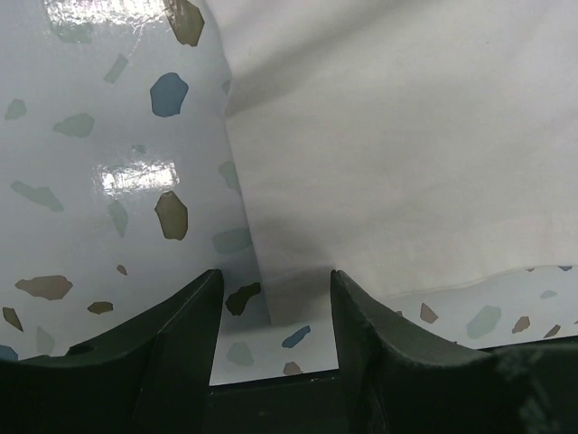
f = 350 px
- gripper to the white cloth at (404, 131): go left or go right?
- right
- Advance the TCP 8 centimetres along its approach direction: would it remain short of the white cloth? (yes/no)
- no
